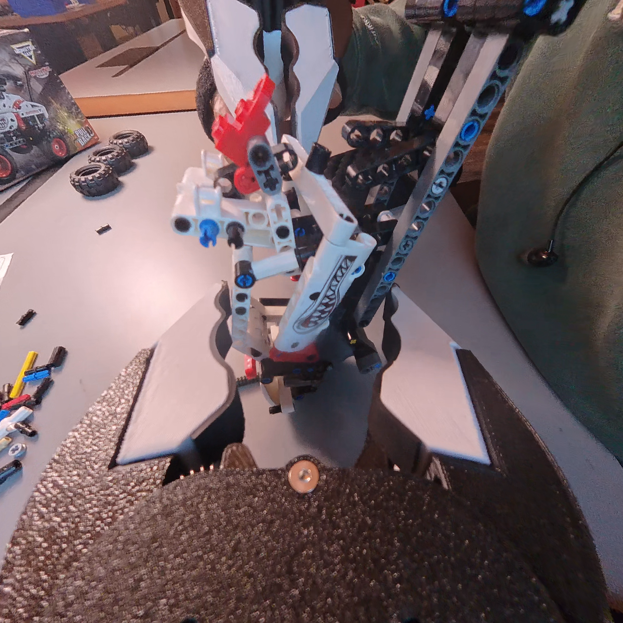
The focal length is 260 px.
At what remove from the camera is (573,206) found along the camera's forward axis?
0.544 feet

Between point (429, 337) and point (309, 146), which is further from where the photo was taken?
point (309, 146)

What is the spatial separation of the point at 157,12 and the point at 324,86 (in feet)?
16.25

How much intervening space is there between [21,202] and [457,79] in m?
0.55

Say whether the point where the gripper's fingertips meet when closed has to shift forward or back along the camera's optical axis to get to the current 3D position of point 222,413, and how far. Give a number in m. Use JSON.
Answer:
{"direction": "back", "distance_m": 0.084}

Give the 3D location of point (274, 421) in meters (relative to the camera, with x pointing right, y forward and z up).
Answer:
(-0.025, 0.179, -0.075)

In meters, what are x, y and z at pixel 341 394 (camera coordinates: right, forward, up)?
(0.021, 0.187, -0.059)

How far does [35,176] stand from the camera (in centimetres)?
41.5

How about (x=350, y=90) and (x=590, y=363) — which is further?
(x=350, y=90)

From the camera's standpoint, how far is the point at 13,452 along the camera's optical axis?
17.3 cm

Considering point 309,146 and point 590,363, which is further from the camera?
point 590,363

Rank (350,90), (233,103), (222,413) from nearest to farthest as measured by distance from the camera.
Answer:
1. (222,413)
2. (233,103)
3. (350,90)

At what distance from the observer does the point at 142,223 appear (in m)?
0.32

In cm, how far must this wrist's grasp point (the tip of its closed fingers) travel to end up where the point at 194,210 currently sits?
8.0

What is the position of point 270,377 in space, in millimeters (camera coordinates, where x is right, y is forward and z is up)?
(-20, 128, -32)

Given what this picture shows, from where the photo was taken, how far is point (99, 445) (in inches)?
2.40

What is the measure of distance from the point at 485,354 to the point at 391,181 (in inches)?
6.57

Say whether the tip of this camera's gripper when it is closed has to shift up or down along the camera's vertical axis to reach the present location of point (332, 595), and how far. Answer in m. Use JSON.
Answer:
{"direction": "down", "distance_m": 0.056}

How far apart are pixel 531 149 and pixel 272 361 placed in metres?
0.24

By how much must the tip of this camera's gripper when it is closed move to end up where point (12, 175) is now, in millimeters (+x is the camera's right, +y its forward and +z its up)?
(-448, 239, 189)

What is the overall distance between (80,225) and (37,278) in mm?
90

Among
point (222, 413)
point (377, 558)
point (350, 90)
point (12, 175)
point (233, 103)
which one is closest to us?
point (377, 558)

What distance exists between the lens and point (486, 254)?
23.3 centimetres

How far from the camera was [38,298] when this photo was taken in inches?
10.14

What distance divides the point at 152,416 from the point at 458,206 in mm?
355

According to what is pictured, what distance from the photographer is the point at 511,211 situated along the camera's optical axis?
20.9 centimetres

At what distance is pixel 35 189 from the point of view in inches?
15.32
